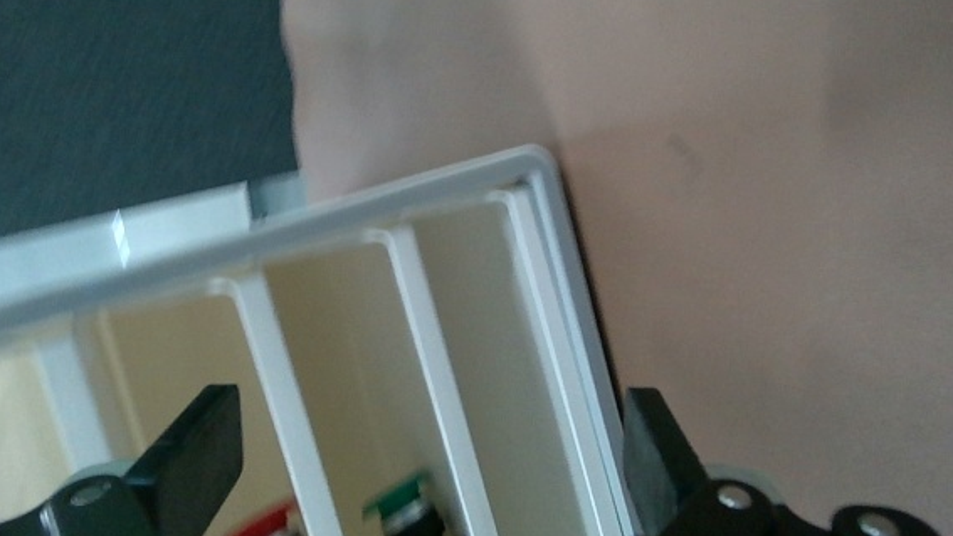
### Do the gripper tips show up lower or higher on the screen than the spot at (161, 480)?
Higher

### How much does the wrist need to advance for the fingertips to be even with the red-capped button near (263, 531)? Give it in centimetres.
About 10.7 cm

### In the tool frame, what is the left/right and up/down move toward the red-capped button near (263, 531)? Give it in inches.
Left 3.2 in, down 4.0 in

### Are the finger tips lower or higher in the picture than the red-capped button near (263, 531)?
Higher

